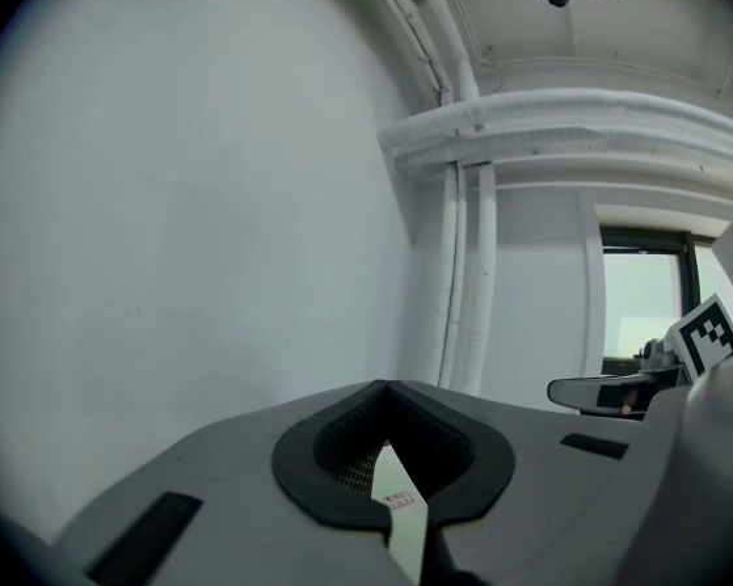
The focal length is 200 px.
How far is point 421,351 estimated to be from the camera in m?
1.12

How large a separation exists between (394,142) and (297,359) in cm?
109.6

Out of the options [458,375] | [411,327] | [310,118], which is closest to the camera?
[310,118]

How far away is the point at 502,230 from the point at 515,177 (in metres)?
0.36

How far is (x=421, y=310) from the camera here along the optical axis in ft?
3.81

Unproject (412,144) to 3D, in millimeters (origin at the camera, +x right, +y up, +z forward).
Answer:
(251, 840, 939)

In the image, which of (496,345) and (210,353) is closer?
(210,353)

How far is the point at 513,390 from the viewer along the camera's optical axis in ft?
2.71

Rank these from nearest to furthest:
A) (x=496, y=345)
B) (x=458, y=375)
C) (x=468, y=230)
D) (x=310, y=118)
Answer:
(x=310, y=118)
(x=458, y=375)
(x=496, y=345)
(x=468, y=230)

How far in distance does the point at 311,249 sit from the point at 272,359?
37.2 centimetres

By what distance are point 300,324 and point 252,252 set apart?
0.896ft

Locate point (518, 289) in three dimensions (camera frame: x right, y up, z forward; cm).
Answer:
(79.8, 1.6, 87.8)

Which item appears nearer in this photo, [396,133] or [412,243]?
[396,133]

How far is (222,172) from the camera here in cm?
38.9

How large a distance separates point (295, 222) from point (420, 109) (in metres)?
1.55

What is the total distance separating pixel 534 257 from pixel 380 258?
32.53 inches

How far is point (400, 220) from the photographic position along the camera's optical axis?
111.5cm

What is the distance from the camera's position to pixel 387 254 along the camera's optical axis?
1.03m

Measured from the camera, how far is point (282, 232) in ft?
1.83

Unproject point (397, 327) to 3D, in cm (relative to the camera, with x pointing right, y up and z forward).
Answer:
(18.7, -20.5, 116.6)

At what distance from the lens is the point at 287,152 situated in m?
0.52

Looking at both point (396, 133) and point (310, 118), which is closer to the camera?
point (310, 118)

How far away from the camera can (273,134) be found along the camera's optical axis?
0.47 metres
